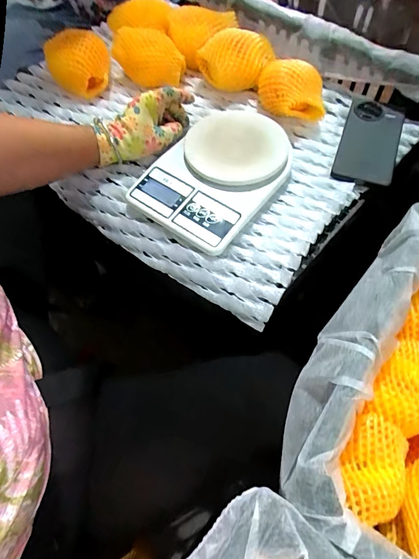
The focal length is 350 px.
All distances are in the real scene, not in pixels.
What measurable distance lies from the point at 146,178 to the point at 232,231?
139 mm

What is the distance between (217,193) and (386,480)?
0.354m

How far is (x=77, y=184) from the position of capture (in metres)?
0.488

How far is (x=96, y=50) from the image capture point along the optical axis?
544mm

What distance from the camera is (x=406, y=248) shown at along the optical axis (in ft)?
1.184

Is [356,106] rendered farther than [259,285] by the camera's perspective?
Yes

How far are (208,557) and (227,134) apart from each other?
459mm

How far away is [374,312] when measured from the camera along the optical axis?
336 mm

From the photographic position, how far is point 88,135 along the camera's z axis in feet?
1.463

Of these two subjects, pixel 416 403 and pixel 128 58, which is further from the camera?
pixel 128 58

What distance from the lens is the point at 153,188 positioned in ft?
1.473

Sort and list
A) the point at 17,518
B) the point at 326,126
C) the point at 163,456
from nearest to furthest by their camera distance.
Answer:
the point at 17,518
the point at 163,456
the point at 326,126

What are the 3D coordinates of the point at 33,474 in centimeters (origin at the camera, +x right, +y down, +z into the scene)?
(-12.3, 13.7, 24.6)

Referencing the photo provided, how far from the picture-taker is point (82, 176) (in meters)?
0.487

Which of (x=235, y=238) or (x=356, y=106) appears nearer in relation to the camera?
(x=235, y=238)

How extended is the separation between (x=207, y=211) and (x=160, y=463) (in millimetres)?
299

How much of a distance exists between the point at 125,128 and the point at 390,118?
376 millimetres

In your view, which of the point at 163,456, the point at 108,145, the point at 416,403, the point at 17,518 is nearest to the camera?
the point at 17,518

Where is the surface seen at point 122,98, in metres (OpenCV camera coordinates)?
(-0.139, -0.289, 0.560)

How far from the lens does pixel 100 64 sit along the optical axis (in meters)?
0.545

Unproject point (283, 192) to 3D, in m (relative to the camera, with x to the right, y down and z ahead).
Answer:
(0.097, -0.114, 0.461)

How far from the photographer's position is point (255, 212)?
1.409 feet

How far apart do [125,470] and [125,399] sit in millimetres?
76
